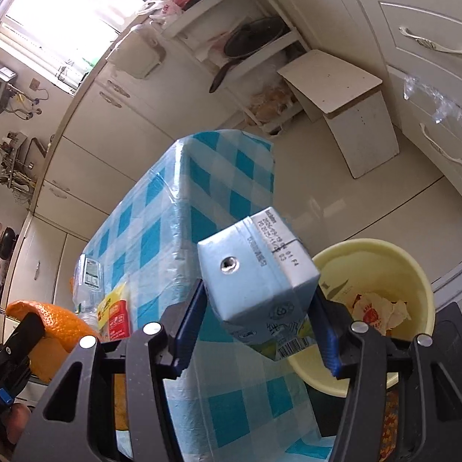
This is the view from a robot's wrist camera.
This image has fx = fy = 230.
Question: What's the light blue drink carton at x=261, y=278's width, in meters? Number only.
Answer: 0.043

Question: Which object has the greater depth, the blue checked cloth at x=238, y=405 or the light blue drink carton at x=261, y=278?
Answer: blue checked cloth

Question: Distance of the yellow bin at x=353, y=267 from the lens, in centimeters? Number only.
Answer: 35.2

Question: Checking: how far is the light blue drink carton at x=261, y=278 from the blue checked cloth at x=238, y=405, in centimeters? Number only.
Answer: 19.1

